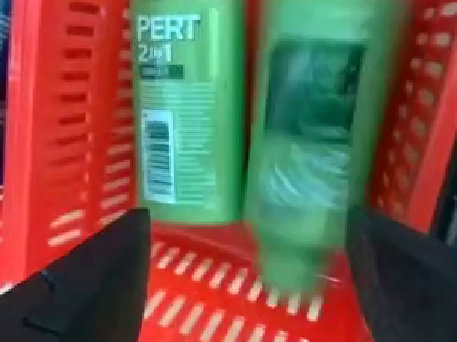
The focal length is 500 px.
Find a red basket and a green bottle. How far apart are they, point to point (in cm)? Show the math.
Red basket: pixel (442, 62), depth ≈ 10.7 cm
Green bottle: pixel (304, 124), depth ≈ 14.1 cm
Gap across the image ≈ 2.7 cm
Depth gap = 14.1 − 10.7 = 3.4 cm
Total distance = √(gap across the image² + depth gap²) = √(2.7² + 3.4²) = 4.3 cm
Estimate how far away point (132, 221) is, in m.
0.100
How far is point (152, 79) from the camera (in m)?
0.157
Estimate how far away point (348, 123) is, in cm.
13.9
